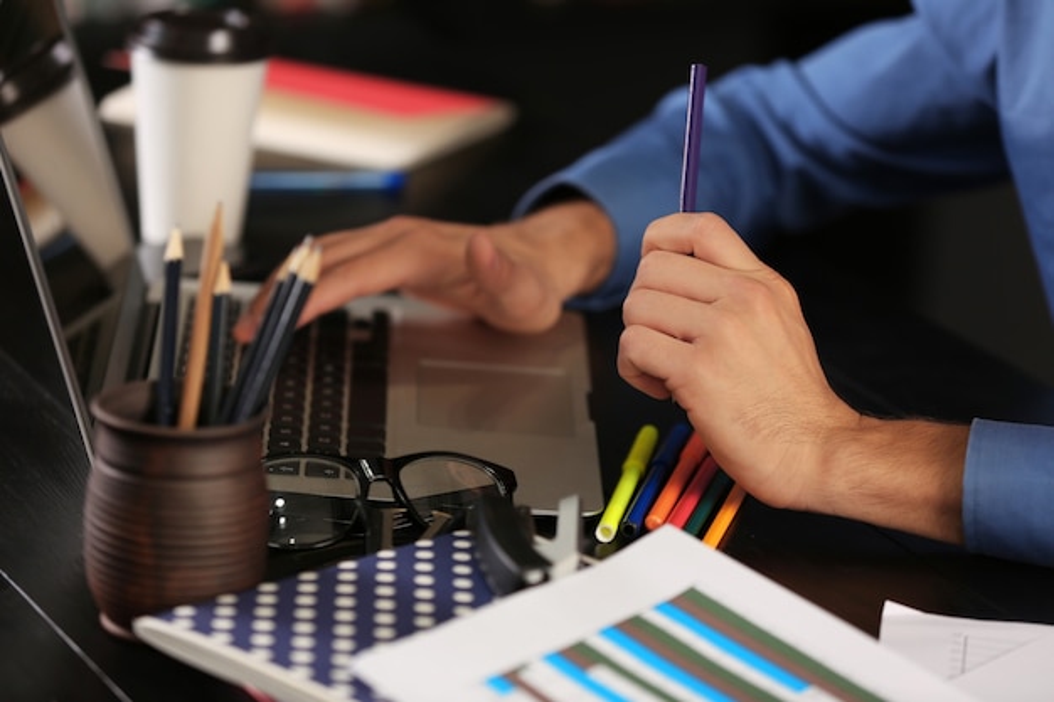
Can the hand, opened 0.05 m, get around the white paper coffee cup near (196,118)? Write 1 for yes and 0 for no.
0

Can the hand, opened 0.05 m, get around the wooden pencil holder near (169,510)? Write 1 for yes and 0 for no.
0

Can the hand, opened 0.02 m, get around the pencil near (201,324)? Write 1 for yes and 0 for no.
1

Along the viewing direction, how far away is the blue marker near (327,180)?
approx. 1.799 m

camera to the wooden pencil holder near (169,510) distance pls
approx. 1.073 m

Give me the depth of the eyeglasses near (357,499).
approx. 1.214 m

